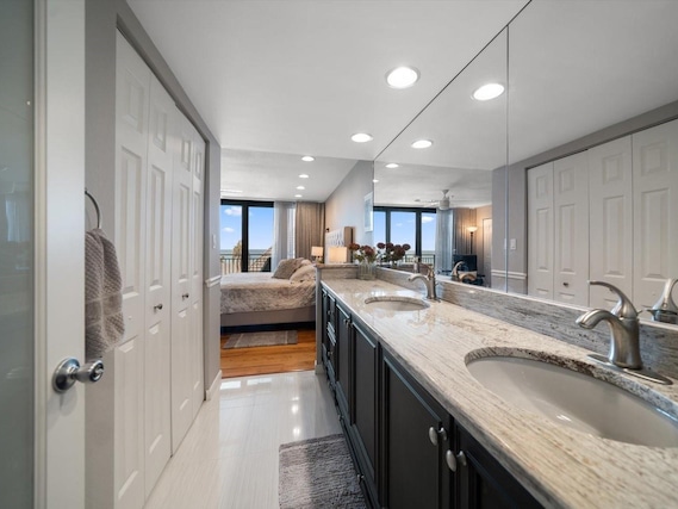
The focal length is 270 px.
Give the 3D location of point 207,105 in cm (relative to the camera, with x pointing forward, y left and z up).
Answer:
(190, 88, 101)

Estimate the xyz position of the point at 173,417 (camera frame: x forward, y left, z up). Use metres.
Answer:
(1.67, 0.97, -0.97)

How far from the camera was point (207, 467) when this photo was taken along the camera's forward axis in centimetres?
159

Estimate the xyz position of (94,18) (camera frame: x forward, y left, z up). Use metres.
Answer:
(0.97, 0.82, 0.80)

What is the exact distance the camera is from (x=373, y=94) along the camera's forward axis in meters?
1.71

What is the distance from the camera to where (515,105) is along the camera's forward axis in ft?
3.83

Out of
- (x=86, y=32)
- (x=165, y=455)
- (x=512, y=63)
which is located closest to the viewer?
(x=86, y=32)

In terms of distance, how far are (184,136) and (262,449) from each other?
80.1 inches

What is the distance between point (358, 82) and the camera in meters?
1.58

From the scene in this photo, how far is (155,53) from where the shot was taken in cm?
137

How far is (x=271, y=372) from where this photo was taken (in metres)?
2.80

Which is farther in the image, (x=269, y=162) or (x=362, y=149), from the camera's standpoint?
(x=269, y=162)

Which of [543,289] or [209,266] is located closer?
[543,289]

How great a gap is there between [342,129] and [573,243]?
1.84 metres

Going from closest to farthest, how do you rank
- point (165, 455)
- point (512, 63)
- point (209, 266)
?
point (512, 63)
point (165, 455)
point (209, 266)

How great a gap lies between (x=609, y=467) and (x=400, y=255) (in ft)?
6.69

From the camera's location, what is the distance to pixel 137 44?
124cm

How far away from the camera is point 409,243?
7.36 ft

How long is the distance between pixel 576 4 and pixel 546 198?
0.66m

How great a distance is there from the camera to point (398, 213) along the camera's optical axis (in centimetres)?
240

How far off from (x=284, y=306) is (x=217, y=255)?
1.78m

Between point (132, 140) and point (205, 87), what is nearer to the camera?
point (132, 140)

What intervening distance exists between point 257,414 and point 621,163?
246 cm
